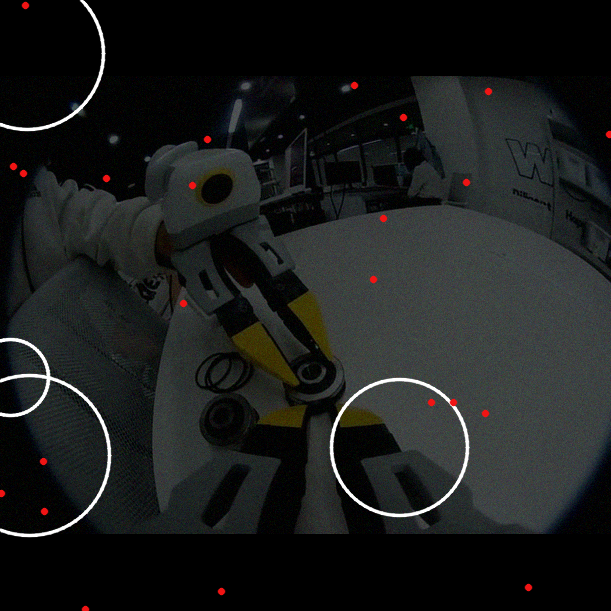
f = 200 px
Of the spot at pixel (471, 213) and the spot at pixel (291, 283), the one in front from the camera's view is the spot at pixel (291, 283).
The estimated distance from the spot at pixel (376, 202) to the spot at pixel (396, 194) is 0.217 meters.
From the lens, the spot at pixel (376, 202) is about 1.649 meters away.
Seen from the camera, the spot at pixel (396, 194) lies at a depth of 1.564 meters.
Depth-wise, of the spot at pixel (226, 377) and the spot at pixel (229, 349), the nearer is the spot at pixel (226, 377).
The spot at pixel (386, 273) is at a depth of 0.260 meters.
